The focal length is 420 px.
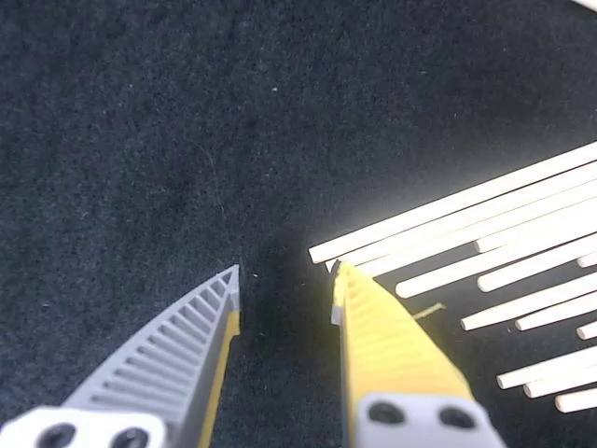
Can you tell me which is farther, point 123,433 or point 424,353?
point 424,353

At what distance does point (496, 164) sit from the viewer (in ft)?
0.482

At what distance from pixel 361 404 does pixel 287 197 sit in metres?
0.077

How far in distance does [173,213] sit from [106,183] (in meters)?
0.023

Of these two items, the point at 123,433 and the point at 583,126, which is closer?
the point at 123,433

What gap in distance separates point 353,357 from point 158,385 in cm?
4.1

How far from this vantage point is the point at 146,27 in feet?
0.449

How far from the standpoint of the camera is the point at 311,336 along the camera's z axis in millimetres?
144

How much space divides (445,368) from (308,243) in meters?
0.064

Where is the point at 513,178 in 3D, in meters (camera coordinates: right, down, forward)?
(0.078, -0.014, 0.147)

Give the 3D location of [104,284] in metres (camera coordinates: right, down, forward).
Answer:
(-0.060, 0.021, 0.139)

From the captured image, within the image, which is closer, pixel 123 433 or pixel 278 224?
pixel 123 433

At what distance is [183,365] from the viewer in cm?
8.8

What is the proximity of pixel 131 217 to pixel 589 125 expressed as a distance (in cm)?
16.0

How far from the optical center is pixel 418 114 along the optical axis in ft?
0.475

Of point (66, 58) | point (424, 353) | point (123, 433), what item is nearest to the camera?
point (123, 433)

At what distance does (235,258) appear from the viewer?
0.465ft

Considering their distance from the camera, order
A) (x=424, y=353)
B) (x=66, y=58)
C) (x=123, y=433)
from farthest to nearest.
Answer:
(x=66, y=58) → (x=424, y=353) → (x=123, y=433)

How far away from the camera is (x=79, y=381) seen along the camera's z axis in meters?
0.140

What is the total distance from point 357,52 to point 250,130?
0.146 feet

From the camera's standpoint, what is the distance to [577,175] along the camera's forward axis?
0.148 m

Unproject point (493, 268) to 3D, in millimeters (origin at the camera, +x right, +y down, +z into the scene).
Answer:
(72, 17, 149)

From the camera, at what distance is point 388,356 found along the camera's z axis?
9.4cm
